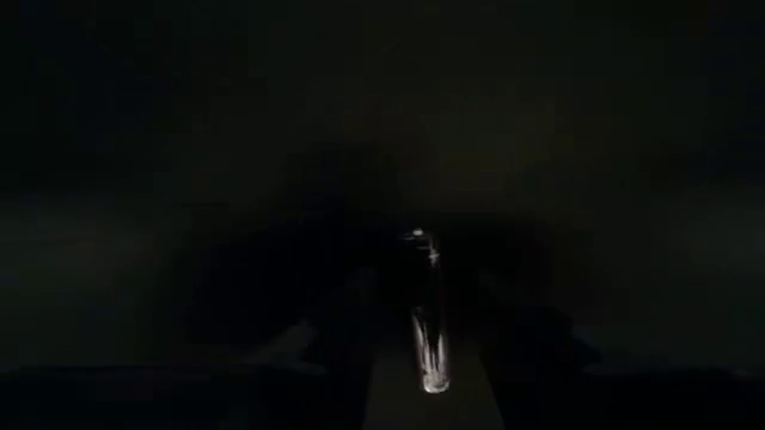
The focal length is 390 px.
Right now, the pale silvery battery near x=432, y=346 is 17 mm from the gripper tips.
